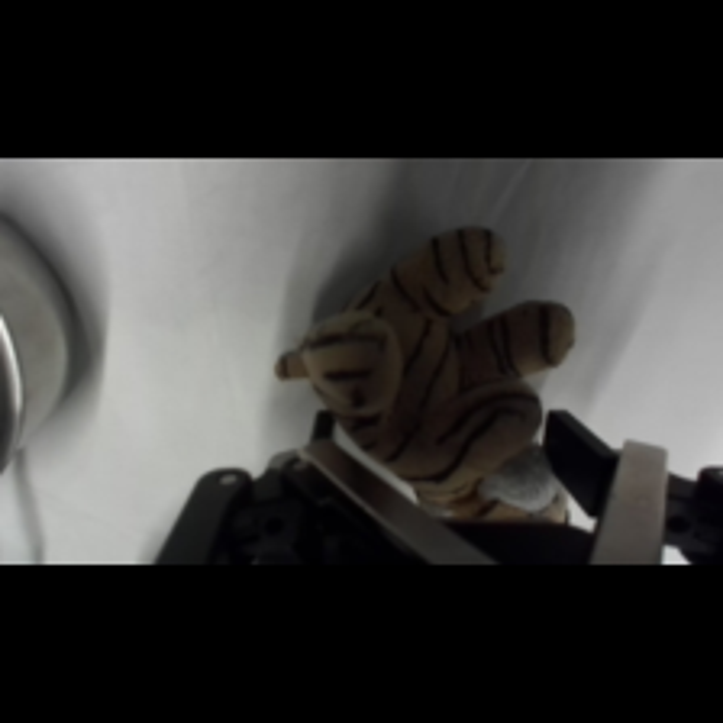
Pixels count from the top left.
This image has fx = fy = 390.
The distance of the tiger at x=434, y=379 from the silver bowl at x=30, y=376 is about 14.1 cm.
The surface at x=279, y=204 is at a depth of 16.0 cm.
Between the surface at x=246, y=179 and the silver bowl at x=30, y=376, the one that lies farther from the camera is the surface at x=246, y=179.
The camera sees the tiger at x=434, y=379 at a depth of 13.7 cm.
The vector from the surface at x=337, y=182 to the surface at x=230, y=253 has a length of 5.3 cm.
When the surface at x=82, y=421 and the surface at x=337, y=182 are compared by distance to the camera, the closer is the surface at x=337, y=182.
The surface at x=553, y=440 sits 13.8 cm from the camera.
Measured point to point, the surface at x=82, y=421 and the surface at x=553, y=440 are 20.7 cm apart.
